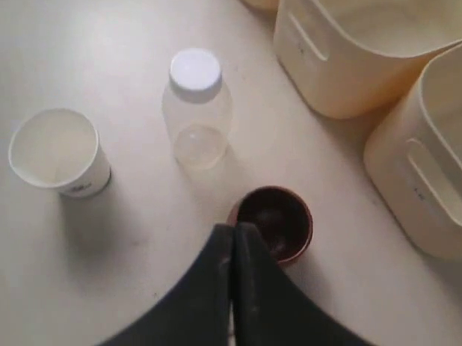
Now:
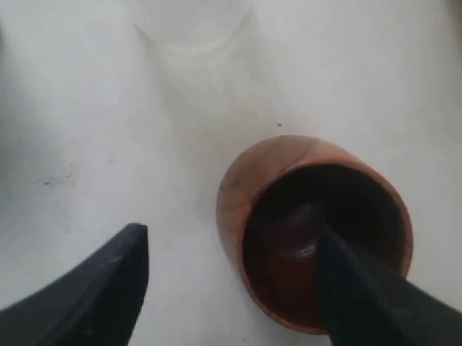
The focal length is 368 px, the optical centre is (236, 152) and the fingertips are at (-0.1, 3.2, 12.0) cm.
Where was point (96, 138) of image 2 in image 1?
[159, 217]
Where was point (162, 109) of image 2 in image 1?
[191, 198]
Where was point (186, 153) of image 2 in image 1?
[206, 220]
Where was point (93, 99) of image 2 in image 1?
[156, 197]
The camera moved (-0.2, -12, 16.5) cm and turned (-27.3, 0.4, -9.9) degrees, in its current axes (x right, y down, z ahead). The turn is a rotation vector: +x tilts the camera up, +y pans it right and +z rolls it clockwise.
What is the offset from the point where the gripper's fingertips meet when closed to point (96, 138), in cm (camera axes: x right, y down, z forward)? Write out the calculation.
Same point in image 1: (159, 217)
Lens distortion: small
Without the rotation = (159, 217) rotated by (27.3, -0.4, 9.9) degrees = (158, 23)
Parallax in y = 23 - 138 = -115 px
Pixels from centre = 23 - 152 = -129 px
Depth = (focal length * move down - pixels from centre * move ahead) / parallax = (368 * (-12) - (-129) * 16.5) / (-115) = (-4416 - (-2128.5)) / (-115) = -2287.5 / (-115) = 19.9 cm
Right of the camera = (x - centre x) * depth / focal length = (96 - 236) * 19.9 / 368 = -7.6 cm
Down from the camera = (y - centre y) * depth / focal length = (138 - 152) * 19.9 / 368 = -0.8 cm
From the fingertips = (right, down, depth) - fingertips = (-7.6, -0.8, 19.9) - (-0.1, 3.2, 12.0) = (-7.5, -4.0, 7.9) cm
Between the fingers? no
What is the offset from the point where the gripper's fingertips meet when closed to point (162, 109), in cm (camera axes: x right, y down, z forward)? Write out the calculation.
Same point in image 1: (191, 198)
Lens distortion: small
Without the rotation = (191, 198) rotated by (27.3, -0.4, 9.9) degrees = (194, 8)
Parallax in y = 8 - 109 = -101 px
Pixels from centre = 8 - 152 = -144 px
Depth = (focal length * move down - pixels from centre * move ahead) / parallax = (368 * (-12) - (-144) * 16.5) / (-101) = (-4416 - (-2376)) / (-101) = -2040 / (-101) = 20.2 cm
Right of the camera = (x - centre x) * depth / focal length = (162 - 236) * 20.2 / 368 = -4.1 cm
Down from the camera = (y - centre y) * depth / focal length = (109 - 152) * 20.2 / 368 = -2.4 cm
From the fingertips = (right, down, depth) - fingertips = (-4.1, -2.4, 20.2) - (-0.1, 3.2, 12.0) = (-4.0, -5.6, 8.2) cm
Between the fingers? no
